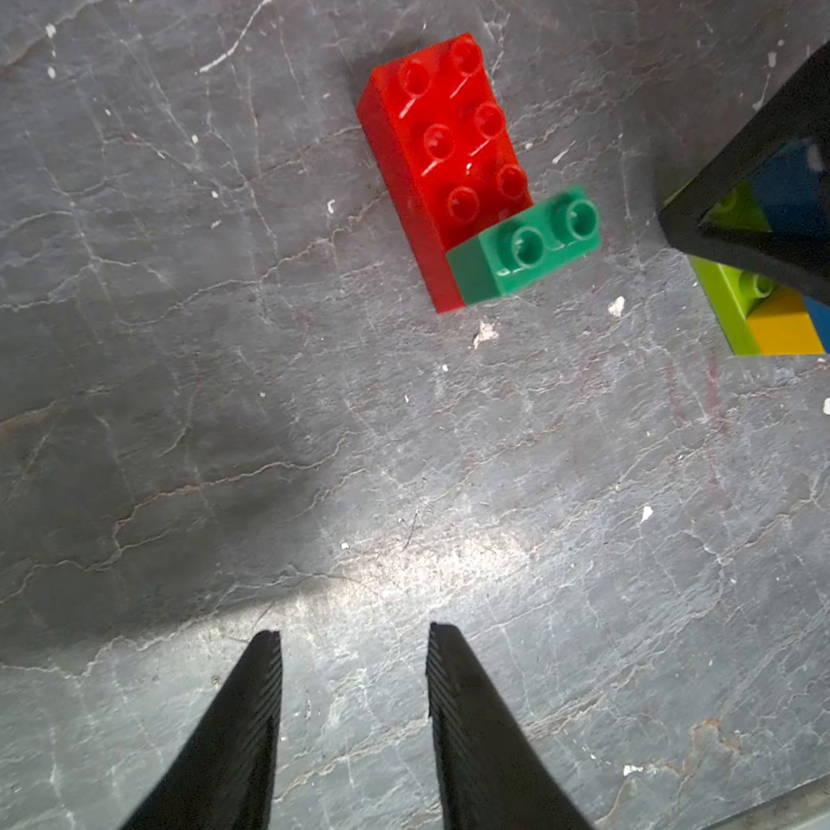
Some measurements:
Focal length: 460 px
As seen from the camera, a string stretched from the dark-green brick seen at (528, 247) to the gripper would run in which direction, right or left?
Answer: left
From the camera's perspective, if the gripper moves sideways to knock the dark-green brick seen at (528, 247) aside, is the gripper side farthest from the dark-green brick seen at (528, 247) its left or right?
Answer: left
